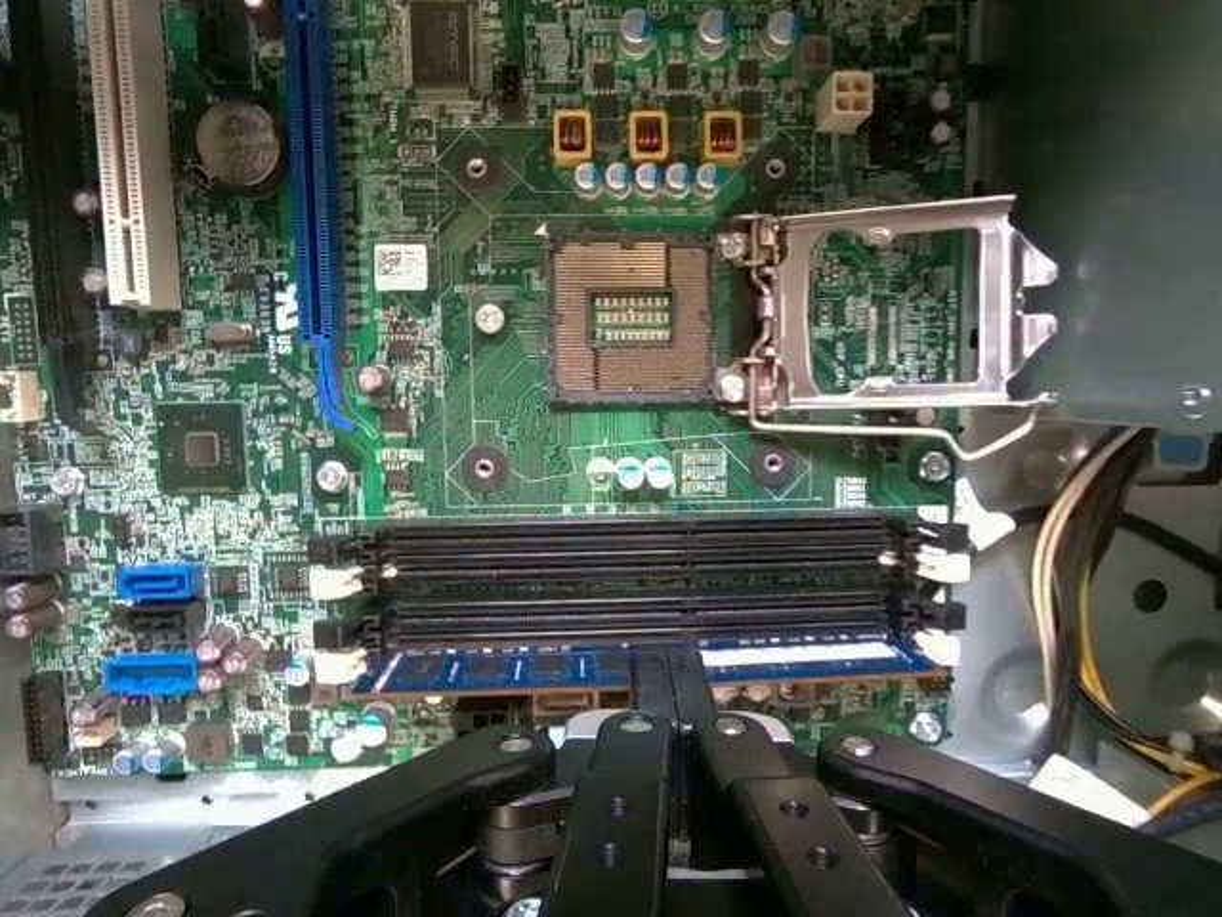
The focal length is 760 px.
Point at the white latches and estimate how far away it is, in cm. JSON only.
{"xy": [338, 665], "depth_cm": 18.1}
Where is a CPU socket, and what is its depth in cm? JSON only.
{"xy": [631, 316], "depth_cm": 19.2}
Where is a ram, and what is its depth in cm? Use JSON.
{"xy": [556, 669], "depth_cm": 18.1}
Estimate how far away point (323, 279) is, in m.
0.182
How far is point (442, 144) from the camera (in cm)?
18.7
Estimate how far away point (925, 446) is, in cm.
20.0
